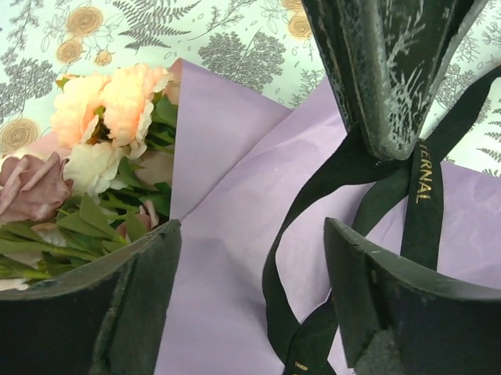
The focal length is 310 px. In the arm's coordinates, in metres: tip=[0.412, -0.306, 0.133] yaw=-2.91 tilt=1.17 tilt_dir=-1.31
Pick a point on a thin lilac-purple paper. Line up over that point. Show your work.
Thin lilac-purple paper: pixel (214, 333)
Spot straight below the gripper: (260, 247)
Error right in the image: about -0.031 m
Error up in the image: about -0.058 m
Image right, in the arm's axes = (cos(yaw), sin(yaw)) = (cos(-2.91), sin(-2.91)) = (-0.973, -0.230)
Image up, in the arm's axes = (-sin(yaw), cos(yaw)) = (0.230, -0.973)
Move = error right * image right + error up * image up = -0.031 * (-0.973, -0.230) + (-0.058) * (0.230, -0.973) = (0.017, 0.064) m
New position = tip + move = (0.412, -0.306) + (0.017, 0.064) = (0.429, -0.242) m
Length of the move = sqrt(0.017^2 + 0.064^2) = 0.066 m
Lined up already (within 0.02 m)? 0.066 >= 0.02, so no
